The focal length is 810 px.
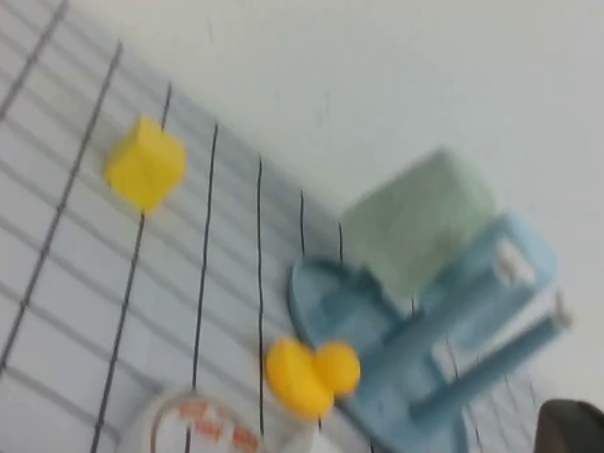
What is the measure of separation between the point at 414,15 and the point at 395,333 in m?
0.262

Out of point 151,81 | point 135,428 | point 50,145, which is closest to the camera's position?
point 135,428

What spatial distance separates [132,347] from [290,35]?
1.109ft

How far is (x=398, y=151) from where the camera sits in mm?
724

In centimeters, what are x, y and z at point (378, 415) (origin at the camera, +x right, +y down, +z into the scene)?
(5.2, 12.9, 55.1)

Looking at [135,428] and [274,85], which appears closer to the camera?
[135,428]

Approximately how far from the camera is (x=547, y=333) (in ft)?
1.801

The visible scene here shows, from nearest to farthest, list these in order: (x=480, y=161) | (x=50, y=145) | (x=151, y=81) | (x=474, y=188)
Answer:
(x=50, y=145) < (x=474, y=188) < (x=151, y=81) < (x=480, y=161)

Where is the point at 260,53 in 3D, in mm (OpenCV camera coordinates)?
(-34, -140, 662)

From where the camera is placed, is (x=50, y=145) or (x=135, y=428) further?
(x=50, y=145)

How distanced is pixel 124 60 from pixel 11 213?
26.0 centimetres

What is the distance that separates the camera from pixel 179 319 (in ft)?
1.483

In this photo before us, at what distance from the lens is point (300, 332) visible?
548 mm

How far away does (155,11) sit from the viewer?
0.636 meters

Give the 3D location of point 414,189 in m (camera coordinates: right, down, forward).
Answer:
(0.074, -0.024, 0.537)

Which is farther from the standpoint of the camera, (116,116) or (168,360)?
(116,116)

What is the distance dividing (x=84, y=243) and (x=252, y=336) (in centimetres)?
12.5

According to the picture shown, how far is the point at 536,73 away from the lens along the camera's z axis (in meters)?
0.693

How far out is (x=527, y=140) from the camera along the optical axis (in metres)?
0.729

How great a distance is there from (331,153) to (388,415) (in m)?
0.254

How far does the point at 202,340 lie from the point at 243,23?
29.6 cm

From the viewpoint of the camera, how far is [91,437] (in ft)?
1.125

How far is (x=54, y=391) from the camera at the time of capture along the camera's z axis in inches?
13.59
